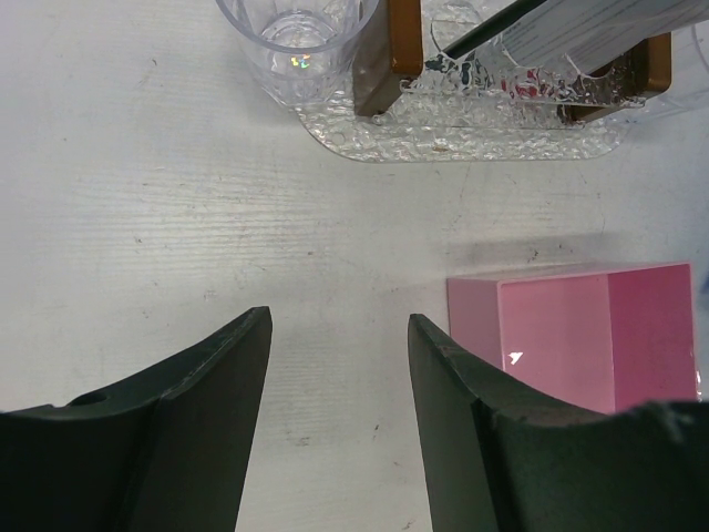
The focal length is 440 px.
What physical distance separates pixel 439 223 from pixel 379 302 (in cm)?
7.4

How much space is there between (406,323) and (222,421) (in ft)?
0.758

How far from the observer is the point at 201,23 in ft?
0.932

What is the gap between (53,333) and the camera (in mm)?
266

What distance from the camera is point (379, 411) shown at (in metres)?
0.316

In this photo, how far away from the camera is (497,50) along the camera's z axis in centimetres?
26.1

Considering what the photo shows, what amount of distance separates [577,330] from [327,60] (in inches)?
11.02

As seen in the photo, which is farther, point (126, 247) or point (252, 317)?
point (126, 247)

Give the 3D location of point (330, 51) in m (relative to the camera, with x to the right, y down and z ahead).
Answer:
(-0.011, -0.108, 0.213)

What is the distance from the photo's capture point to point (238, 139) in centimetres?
29.1

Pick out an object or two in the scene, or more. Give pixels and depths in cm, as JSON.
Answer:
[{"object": "worktop", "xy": [167, 200], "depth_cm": 28.1}, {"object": "pink box", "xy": [598, 333], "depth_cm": 35.4}]

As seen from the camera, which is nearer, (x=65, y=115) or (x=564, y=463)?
(x=564, y=463)

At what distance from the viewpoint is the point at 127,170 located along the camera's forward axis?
275mm

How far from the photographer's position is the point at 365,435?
12.33 inches

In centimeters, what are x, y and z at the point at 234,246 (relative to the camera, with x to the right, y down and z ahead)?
(-7.9, -1.6, 29.1)

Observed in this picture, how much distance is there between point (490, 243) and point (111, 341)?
10.81 inches

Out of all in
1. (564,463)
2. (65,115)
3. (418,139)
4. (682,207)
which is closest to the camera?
(564,463)

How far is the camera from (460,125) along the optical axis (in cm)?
32.5
